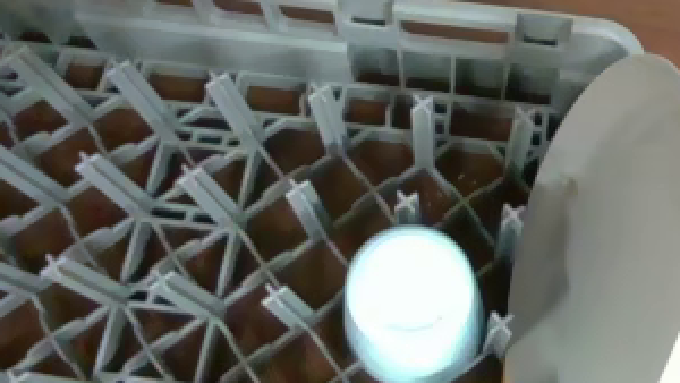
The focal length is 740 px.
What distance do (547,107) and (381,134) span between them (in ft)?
0.34

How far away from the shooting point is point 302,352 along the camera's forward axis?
427 millimetres

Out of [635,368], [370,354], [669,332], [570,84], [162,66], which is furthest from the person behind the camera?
[162,66]

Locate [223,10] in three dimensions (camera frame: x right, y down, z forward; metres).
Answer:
(-0.065, -0.105, 0.447)

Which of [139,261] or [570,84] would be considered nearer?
[570,84]

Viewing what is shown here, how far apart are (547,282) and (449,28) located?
157 millimetres

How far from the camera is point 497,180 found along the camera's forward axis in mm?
435

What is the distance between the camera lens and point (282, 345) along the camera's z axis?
1.398 ft

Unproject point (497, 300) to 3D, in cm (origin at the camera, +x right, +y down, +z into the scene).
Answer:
(9.1, 6.3, 41.6)

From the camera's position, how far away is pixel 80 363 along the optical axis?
1.442 ft

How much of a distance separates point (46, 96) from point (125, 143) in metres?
0.05

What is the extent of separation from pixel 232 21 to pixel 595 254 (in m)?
0.25

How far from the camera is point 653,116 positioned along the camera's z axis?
301mm

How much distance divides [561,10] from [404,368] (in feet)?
0.92

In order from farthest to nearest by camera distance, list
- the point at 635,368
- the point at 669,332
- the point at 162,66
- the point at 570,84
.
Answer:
the point at 162,66 → the point at 570,84 → the point at 635,368 → the point at 669,332

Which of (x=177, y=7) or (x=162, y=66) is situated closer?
(x=177, y=7)

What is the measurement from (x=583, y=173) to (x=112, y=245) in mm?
275

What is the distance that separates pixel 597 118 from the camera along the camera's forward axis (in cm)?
35.5

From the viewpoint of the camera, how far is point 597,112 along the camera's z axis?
353 mm

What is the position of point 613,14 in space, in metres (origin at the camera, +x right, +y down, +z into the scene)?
(0.187, -0.123, 0.482)

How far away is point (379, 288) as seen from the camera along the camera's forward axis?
0.33 metres

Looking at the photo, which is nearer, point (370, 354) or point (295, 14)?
point (370, 354)

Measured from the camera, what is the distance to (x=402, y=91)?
463 millimetres
